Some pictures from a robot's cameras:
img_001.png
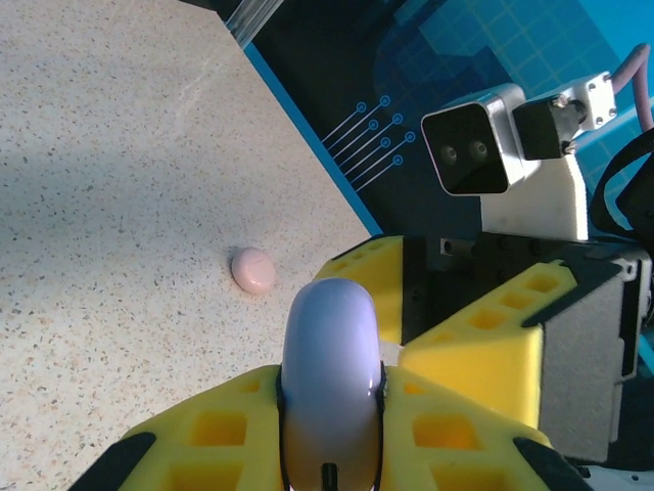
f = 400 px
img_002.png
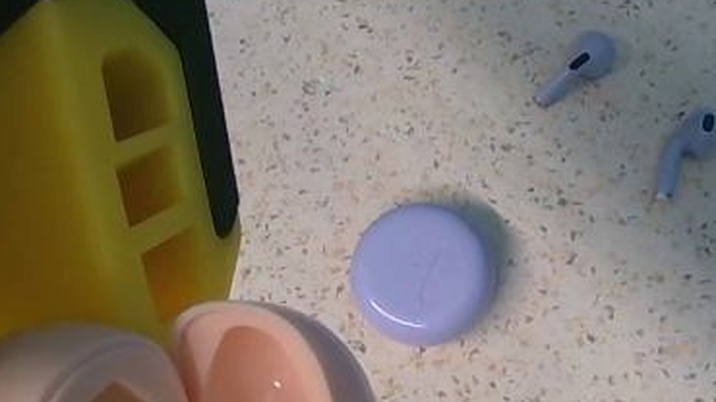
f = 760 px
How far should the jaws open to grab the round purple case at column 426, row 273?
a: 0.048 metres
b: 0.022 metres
a
